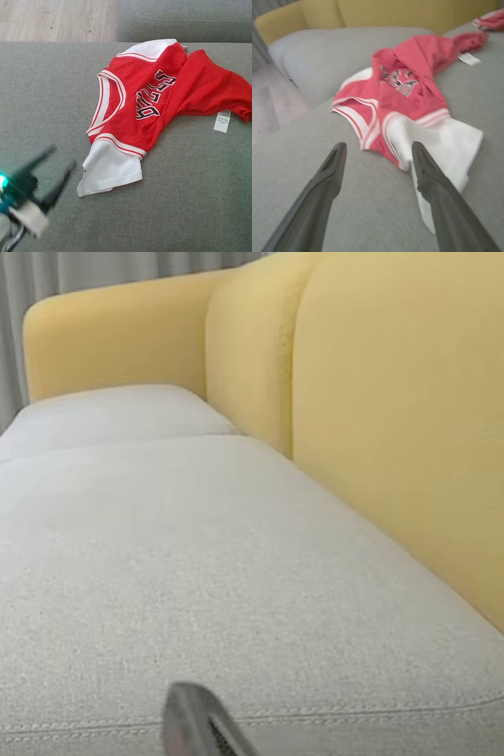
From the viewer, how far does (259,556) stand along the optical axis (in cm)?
77.5

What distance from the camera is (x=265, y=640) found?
0.59 meters

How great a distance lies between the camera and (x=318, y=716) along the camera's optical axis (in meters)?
0.54

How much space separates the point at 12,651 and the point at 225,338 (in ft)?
5.76

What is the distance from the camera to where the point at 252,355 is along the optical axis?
183.6 centimetres

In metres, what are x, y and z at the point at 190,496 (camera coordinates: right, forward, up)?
(-0.075, 1.016, 0.010)

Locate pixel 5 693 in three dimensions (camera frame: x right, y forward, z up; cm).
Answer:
(-16.7, 52.9, -13.0)

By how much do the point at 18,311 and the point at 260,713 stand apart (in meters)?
3.25

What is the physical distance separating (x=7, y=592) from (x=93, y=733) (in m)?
0.22

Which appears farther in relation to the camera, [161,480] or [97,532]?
[161,480]

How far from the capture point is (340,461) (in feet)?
4.07

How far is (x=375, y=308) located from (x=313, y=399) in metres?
0.32

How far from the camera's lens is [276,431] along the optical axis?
1.66 metres

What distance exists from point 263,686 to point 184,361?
7.353 ft

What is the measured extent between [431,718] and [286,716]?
91 mm

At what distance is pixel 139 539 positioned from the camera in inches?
32.55

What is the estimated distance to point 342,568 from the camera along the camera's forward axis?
29.76 inches

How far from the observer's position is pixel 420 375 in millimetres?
941

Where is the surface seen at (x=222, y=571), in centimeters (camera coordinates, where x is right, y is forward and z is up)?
(-2.5, 73.4, -6.0)
